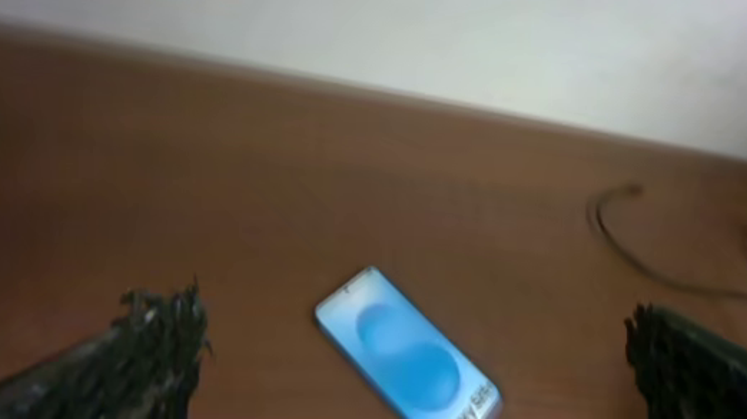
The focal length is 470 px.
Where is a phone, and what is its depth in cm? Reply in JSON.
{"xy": [427, 378], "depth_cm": 37.9}
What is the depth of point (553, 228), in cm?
56.0
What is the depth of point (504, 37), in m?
0.614
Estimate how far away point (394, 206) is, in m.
0.514
